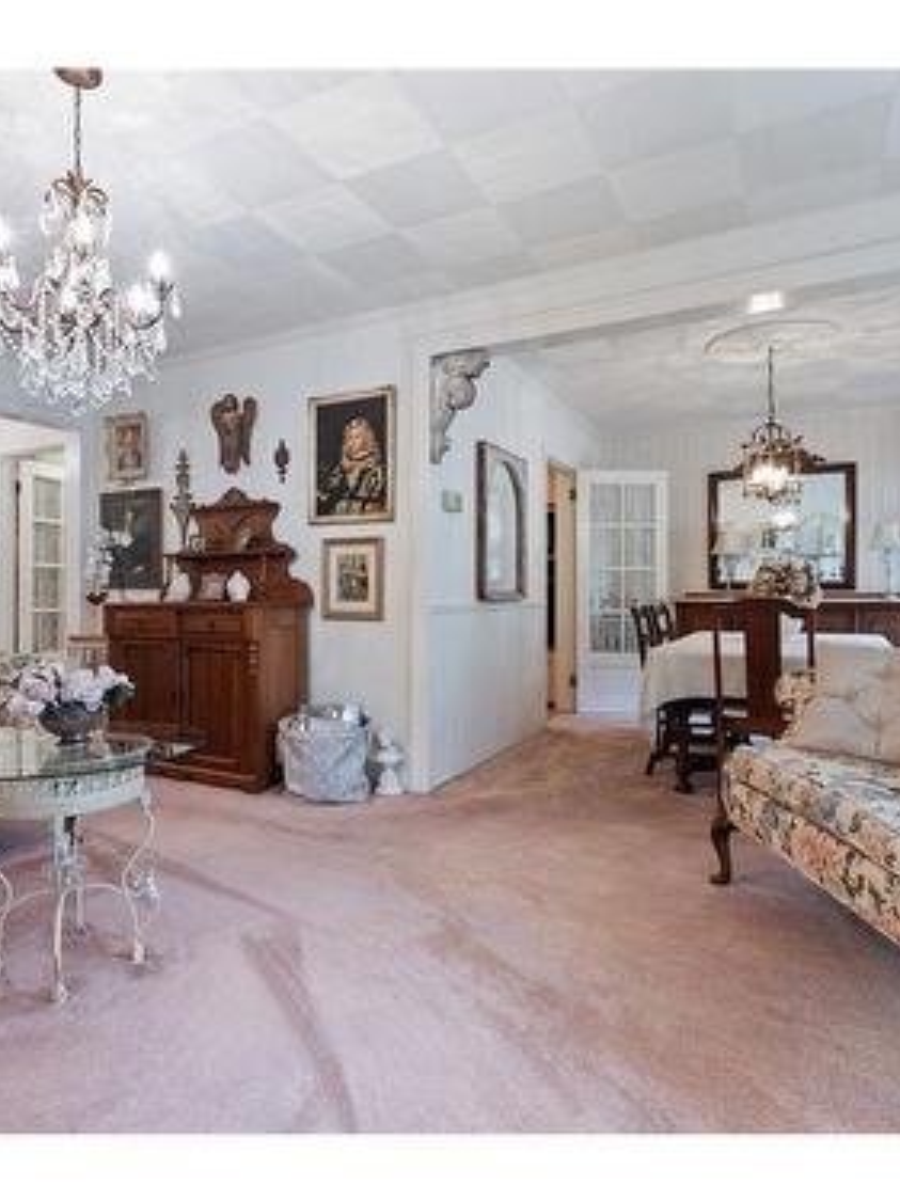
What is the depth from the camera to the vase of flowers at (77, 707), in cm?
243.9
